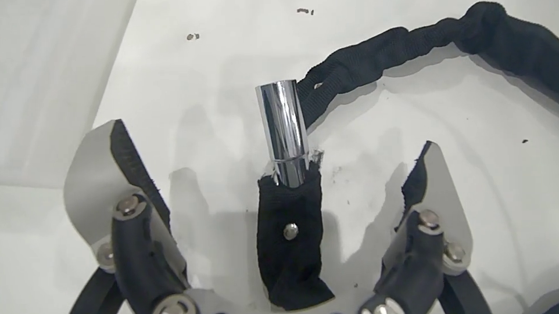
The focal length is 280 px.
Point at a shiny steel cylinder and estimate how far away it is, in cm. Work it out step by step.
Position in the image: (285, 127)
Edge pixels: (275, 82), (296, 186)
Size in the image = √((296 − 275)² + (186 − 82)²) = 106 px
Physical size ≈ 4.5 cm
Depth = focal length × physical size / size in the image = 280 × 4.5 / 106 = 11.9 cm
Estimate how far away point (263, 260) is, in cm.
11.6
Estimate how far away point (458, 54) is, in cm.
16.3
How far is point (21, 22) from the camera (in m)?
0.185
